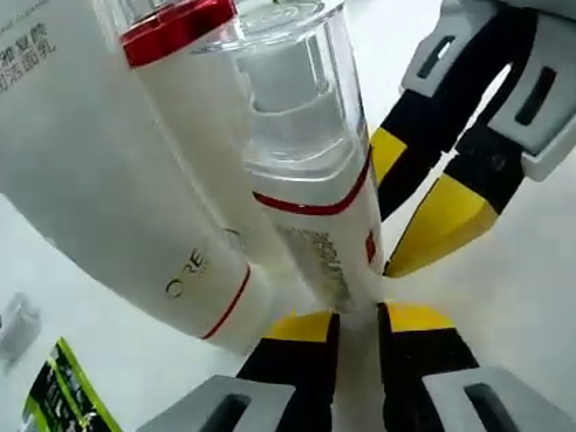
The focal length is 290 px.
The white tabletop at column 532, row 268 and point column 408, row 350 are 9.4 cm apart.
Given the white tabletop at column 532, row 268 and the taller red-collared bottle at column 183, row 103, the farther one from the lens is the white tabletop.
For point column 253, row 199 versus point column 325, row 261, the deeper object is point column 253, row 199.
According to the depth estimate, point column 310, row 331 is 9.5 cm from the camera.
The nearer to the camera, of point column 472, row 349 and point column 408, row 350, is point column 408, row 350.
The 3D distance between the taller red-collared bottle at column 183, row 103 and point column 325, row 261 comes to 6.4 cm.
